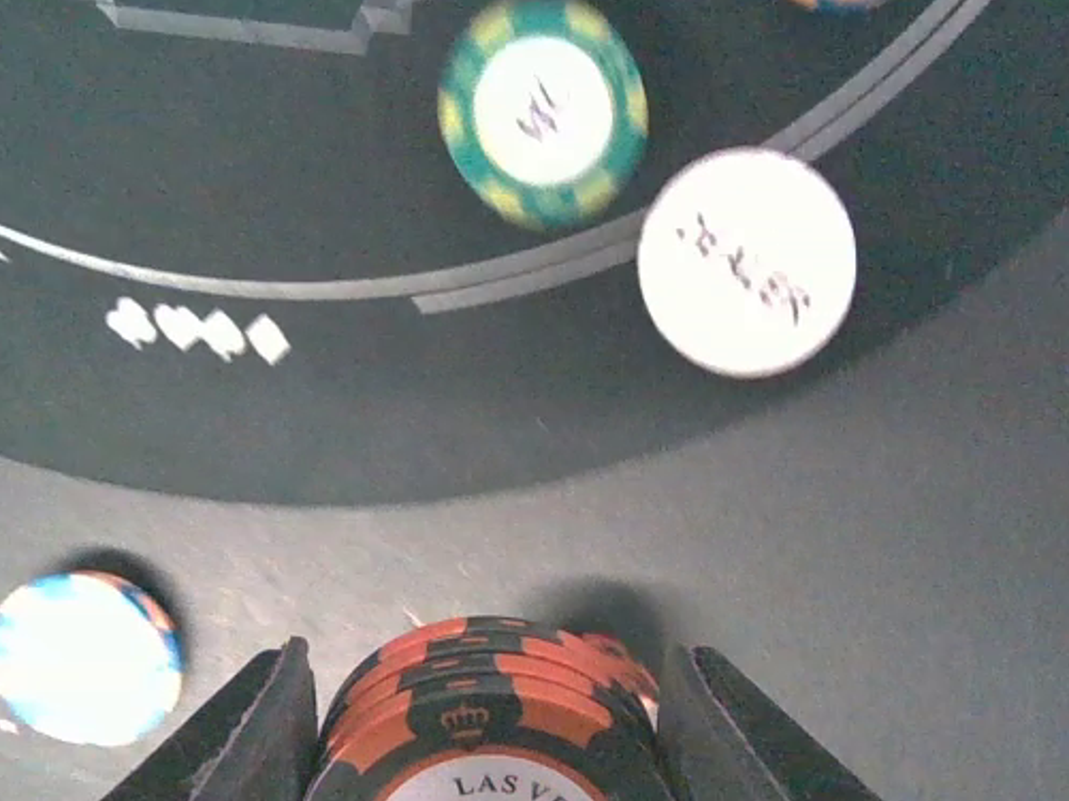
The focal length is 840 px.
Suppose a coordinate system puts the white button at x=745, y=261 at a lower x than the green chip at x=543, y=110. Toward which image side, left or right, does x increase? left
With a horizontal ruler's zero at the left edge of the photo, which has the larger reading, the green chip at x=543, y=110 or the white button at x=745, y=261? the white button
